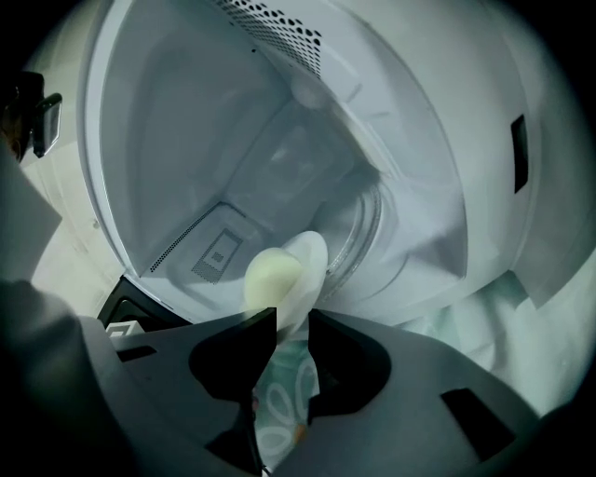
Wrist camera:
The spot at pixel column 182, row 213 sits 21 cm from the camera.
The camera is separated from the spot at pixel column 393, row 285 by 8 cm.
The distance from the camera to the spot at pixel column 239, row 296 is 25 cm.
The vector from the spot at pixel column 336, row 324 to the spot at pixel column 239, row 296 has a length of 23 cm.
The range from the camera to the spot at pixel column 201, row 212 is 26 cm.
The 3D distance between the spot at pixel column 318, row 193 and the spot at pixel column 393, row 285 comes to 24 cm.
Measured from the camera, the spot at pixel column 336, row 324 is 7 cm away.
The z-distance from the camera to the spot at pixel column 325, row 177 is 27 cm.
